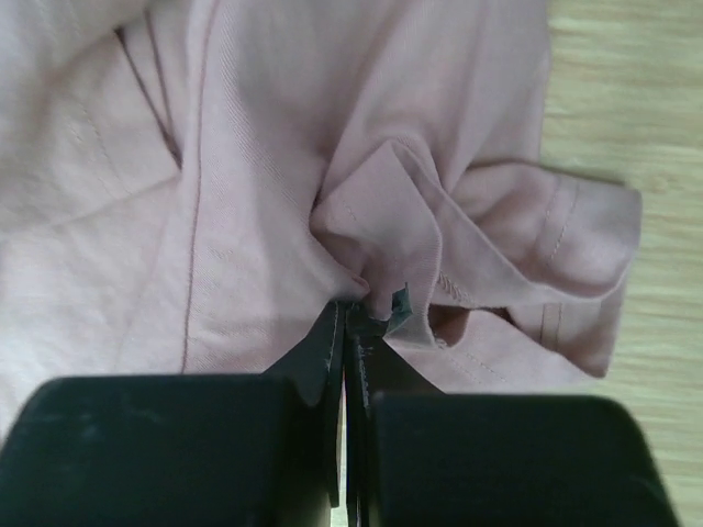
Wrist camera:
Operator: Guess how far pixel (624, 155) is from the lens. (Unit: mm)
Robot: 136 mm
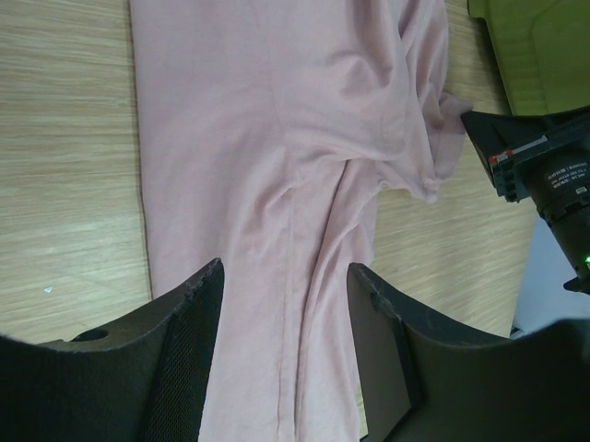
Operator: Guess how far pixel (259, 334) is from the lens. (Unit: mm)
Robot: 338 mm
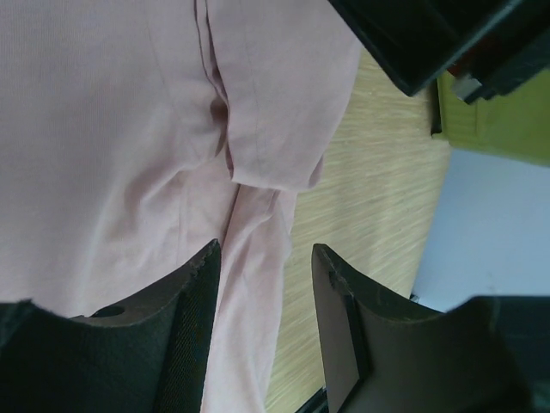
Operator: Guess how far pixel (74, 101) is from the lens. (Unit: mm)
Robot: 150 mm
